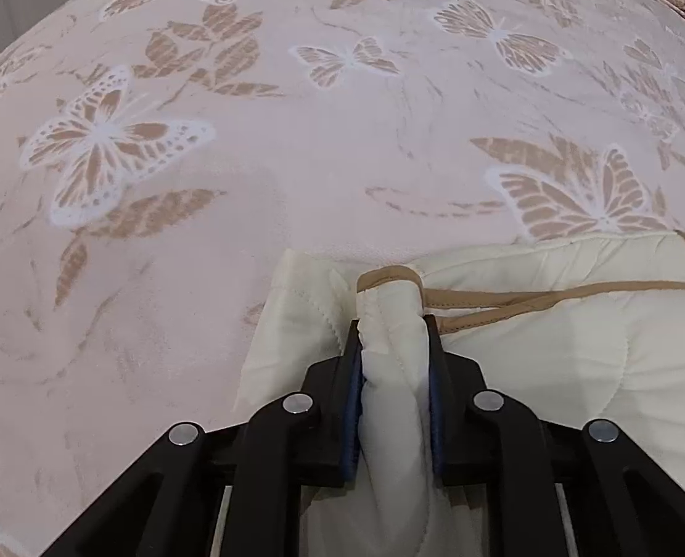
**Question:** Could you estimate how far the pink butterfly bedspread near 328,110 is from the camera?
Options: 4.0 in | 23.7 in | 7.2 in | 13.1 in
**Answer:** 7.2 in

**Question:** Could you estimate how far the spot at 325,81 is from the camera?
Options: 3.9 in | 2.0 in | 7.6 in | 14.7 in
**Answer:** 7.6 in

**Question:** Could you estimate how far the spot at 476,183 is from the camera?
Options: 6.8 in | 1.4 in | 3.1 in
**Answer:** 6.8 in

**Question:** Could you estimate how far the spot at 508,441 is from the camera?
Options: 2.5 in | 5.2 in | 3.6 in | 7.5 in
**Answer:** 2.5 in

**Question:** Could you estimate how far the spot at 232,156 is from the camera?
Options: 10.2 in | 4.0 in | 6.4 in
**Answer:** 6.4 in

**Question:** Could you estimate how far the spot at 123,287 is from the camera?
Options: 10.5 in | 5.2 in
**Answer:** 5.2 in

